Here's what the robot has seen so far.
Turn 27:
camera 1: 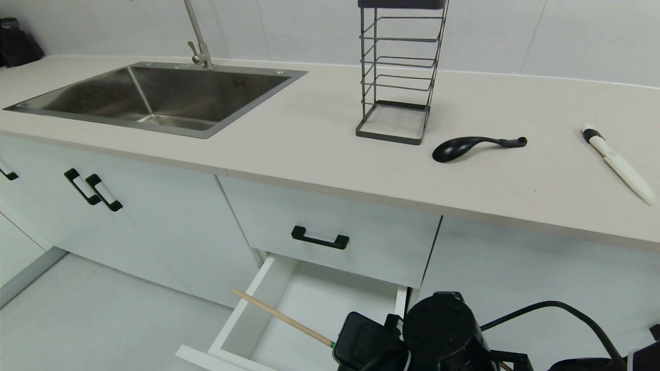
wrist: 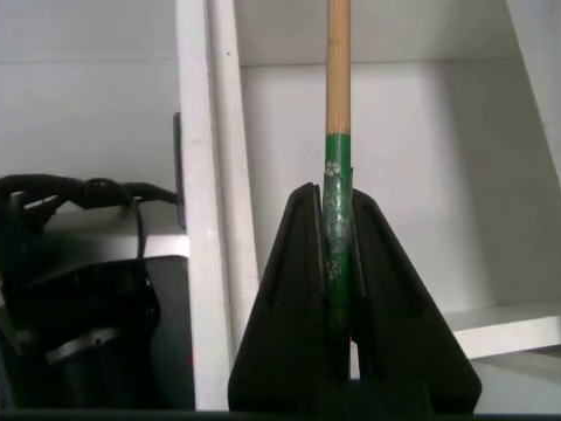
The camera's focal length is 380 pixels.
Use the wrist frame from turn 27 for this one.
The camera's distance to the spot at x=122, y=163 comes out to 80.4 cm.
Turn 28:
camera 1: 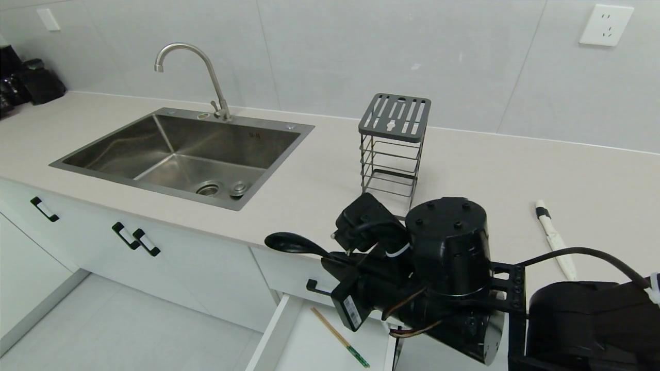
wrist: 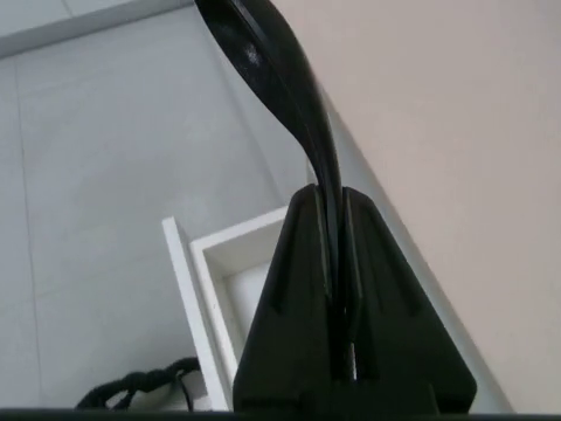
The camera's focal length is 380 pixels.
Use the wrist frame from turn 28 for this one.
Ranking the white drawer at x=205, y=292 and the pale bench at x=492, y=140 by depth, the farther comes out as the white drawer.
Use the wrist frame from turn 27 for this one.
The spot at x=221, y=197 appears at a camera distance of 24.1 cm.
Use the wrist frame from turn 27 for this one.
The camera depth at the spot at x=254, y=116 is 40.9 cm.
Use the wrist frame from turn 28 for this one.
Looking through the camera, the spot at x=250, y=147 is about 122.2 cm away.
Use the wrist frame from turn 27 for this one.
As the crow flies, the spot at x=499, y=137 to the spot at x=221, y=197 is 35.7 cm.
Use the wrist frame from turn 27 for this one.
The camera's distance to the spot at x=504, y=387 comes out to 25.9 cm.
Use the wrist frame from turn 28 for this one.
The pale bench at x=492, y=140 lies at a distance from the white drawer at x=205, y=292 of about 40.3 cm.
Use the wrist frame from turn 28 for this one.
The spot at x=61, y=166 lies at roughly 131.6 cm from the camera.
